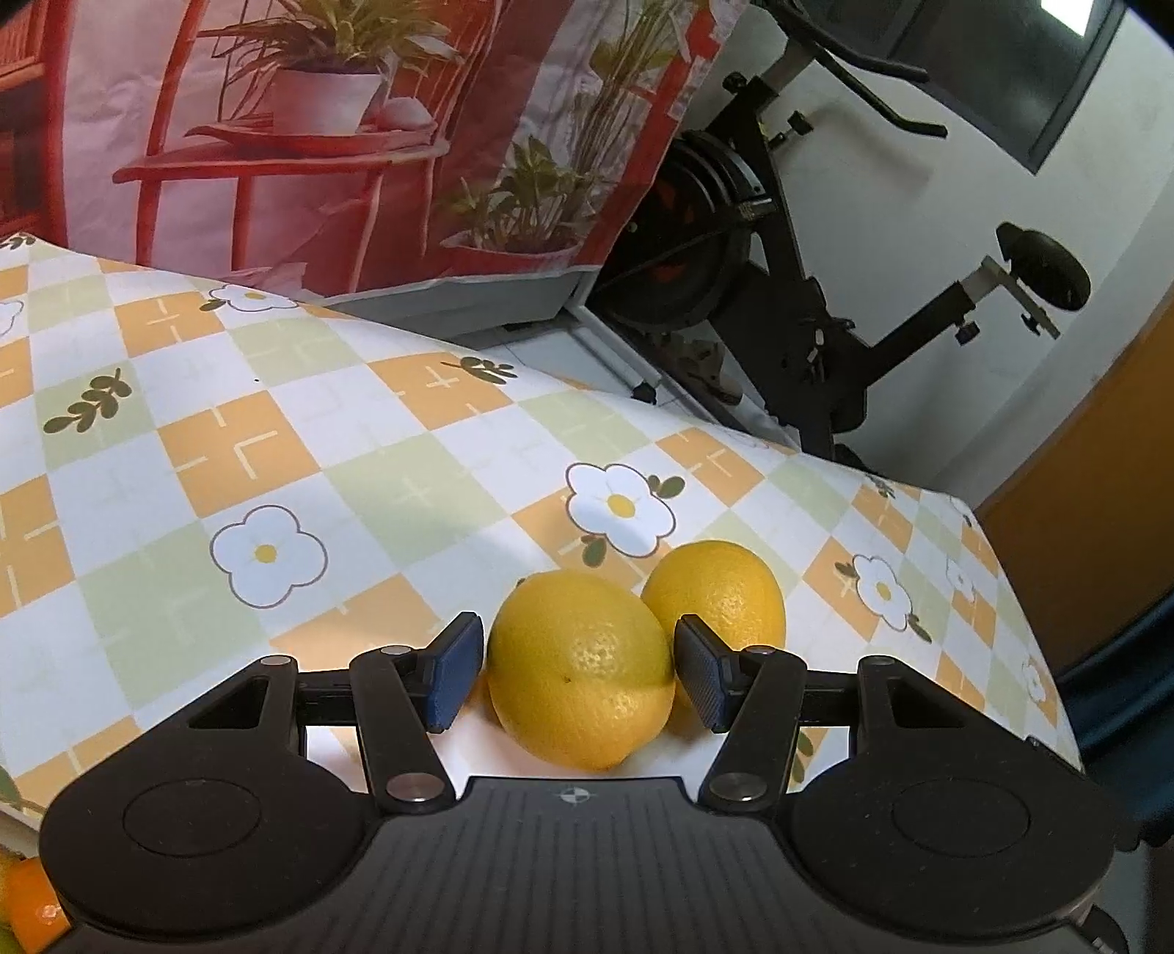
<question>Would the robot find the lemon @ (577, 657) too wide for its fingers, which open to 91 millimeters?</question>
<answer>no</answer>
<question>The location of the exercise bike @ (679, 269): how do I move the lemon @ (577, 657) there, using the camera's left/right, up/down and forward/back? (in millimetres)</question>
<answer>right: 230 millimeters, up: 545 millimeters, forward: 1016 millimeters</answer>
